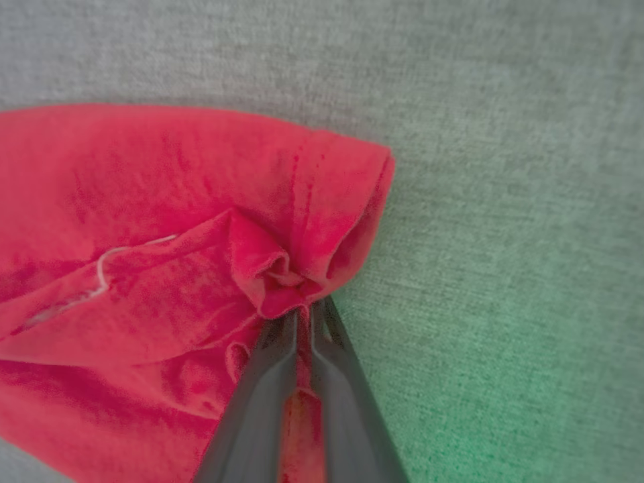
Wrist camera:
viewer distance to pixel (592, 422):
3 inches
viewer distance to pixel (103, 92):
4 inches
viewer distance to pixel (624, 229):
3 inches
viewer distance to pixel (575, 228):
3 inches
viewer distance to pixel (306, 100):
3 inches
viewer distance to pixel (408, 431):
4 inches
